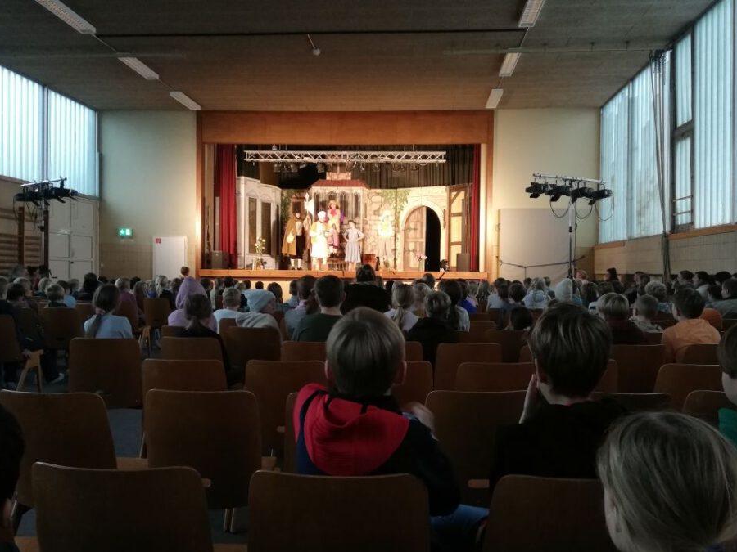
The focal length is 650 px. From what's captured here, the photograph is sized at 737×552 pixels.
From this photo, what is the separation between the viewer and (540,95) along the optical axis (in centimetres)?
1432

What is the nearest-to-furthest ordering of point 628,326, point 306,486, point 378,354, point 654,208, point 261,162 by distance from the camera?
point 306,486, point 378,354, point 628,326, point 654,208, point 261,162

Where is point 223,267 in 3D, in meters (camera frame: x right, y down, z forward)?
(-3.57, -0.20, 16.14)

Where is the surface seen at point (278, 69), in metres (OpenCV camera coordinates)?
(-1.75, -4.00, 12.62)

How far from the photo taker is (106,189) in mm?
16166

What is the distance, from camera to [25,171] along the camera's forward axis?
1361cm

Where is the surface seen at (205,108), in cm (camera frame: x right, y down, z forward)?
(-390, -401, 1562)

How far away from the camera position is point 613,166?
47.4 ft

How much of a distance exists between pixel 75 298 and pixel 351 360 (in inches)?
301

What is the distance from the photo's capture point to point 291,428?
2.29m

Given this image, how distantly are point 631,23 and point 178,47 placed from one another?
7663 mm

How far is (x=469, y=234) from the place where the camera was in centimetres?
1737

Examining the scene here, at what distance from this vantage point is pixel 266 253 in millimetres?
18673

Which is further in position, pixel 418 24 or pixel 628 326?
pixel 418 24

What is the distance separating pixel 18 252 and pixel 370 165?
985cm

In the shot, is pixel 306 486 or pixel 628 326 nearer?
pixel 306 486

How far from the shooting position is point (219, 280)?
11.5 m

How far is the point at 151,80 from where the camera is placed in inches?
537

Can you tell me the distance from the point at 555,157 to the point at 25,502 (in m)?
14.7

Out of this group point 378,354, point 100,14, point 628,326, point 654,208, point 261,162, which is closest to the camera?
point 378,354

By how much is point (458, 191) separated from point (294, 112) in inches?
204

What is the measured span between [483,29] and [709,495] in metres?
10.9

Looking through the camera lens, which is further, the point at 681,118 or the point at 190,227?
the point at 190,227
